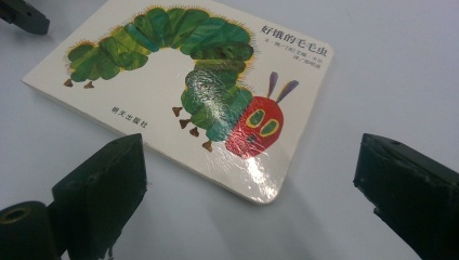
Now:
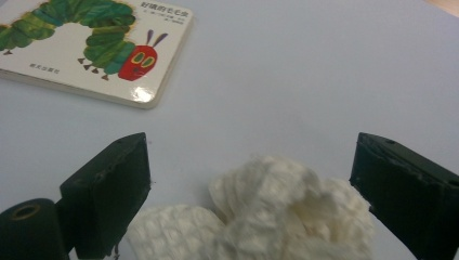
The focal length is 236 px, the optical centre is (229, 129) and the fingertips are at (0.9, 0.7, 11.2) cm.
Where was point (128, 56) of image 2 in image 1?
[241, 114]
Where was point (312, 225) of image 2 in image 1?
out of view
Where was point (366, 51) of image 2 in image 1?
out of view
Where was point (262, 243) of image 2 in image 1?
out of view
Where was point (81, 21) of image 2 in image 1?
[182, 46]
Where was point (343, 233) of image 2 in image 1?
out of view
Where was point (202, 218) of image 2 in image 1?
out of view
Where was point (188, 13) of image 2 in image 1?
[328, 51]
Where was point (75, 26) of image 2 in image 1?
[173, 54]
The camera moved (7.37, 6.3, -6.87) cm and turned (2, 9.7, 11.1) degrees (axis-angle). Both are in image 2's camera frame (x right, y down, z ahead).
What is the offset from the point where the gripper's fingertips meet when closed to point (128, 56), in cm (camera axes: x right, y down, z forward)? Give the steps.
Match in image 1: (241, 114)
Lens distortion: small
Corrected for the turn = (241, 114) rotated by (-2, -9.7, -11.1) degrees = (199, 124)
Disparity in x = 199 − 128 = 71 px
Pixels from centre = 199 − 229 = -30 px
Depth = (focal length × move right − pixels from centre × move ahead) ÷ disparity = (236 × 7.37 − (-30) × (-6.87)) ÷ 71 = (1739.32 − 206.1) ÷ 71 = 1533.22 ÷ 71 = 21.6 cm
Right of the camera = (x − centre x) × depth ÷ focal length = (128 − 229) × 21.6 ÷ 236 = -9.2 cm
Down from the camera = (y − centre y) × depth ÷ focal length = (56 − 129) × 21.6 ÷ 236 = -6.7 cm
From the fingertips = (right, down, depth) − fingertips = (-9.2, -6.7, 21.6) − (0.9, 0.7, 11.2) = (-10.1, -7.4, 10.4) cm
Between the fingers? no
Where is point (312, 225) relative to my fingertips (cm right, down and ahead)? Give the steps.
Match in image 1: out of view, so can't triangulate
Depth by eye ≈ 14.1 cm
Right of the camera = (x − centre x) × depth ÷ focal length = (312 − 229) × 14.1 ÷ 236 = 5.0 cm
Down from the camera = (y − centre y) × depth ÷ focal length = (225 − 129) × 14.1 ÷ 236 = 5.7 cm
From the fingertips = (right, down, depth) − fingertips = (5.0, 5.7, 14.1) − (0.9, 0.7, 11.2) = (4.1, 5.0, 2.9) cm
Between the fingers? no
